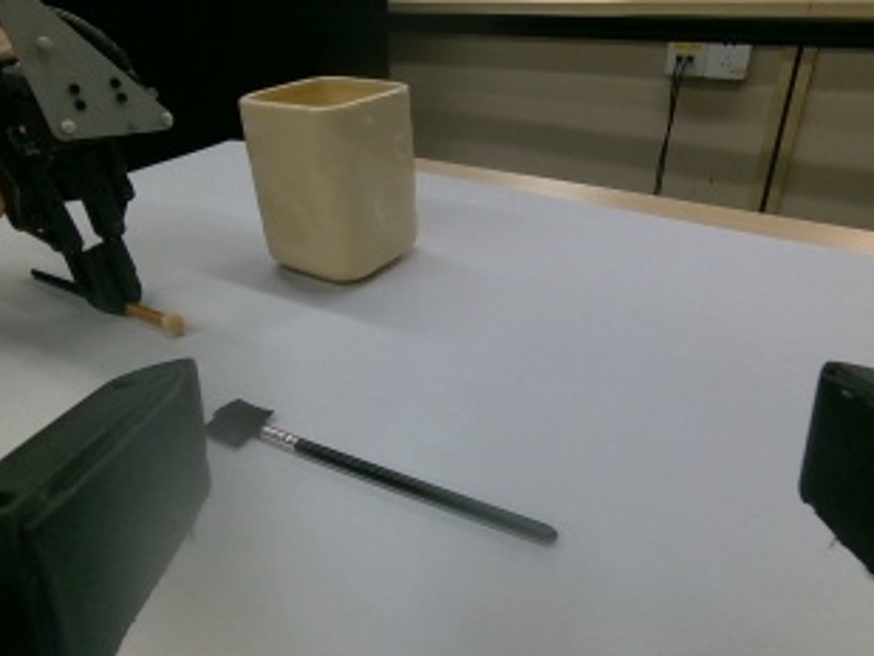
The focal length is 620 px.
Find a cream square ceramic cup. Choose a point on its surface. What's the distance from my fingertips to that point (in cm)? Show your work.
Where the fingertips would meet: pixel (494, 385), depth ≈ 11.2 cm
Cream square ceramic cup: pixel (329, 128), depth ≈ 33.4 cm
Forward = object depth - fingertip depth = 33.4 - 11.2 = 22.2 cm
Right of the fingertips ≈ -7.2 cm
Down from the fingertips ≈ -12.4 cm
Distance = √(forward² + right² + down²) = √(22.2² + (-7.2)² + (-12.4)²) = 26.4 cm
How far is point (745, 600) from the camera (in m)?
0.194
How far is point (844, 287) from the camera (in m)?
0.360
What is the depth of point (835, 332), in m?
0.320
